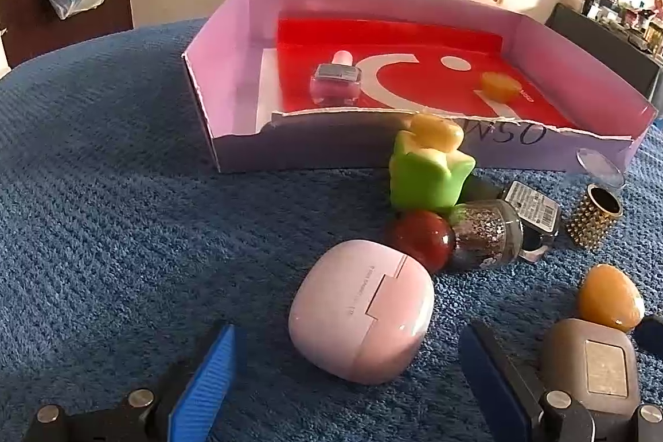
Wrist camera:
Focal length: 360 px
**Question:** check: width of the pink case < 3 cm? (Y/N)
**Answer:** N

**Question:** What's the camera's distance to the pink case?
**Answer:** 11.0 cm

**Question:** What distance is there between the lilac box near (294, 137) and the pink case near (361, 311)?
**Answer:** 9.2 cm

